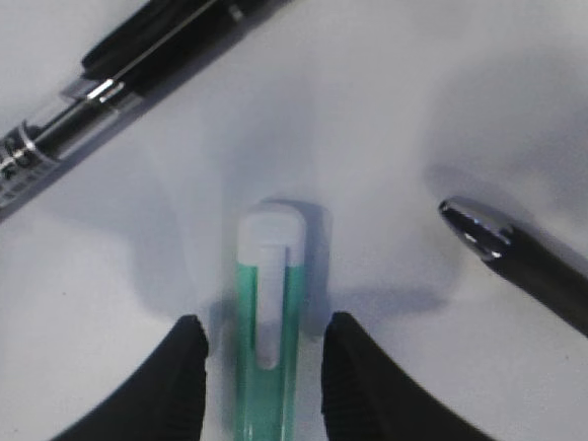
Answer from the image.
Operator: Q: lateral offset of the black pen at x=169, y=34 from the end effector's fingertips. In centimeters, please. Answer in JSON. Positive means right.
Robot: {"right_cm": -1.8}
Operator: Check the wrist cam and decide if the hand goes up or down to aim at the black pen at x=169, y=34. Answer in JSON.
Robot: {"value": "up"}
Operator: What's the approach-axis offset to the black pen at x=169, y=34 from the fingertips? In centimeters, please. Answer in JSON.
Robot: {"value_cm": 0.9}
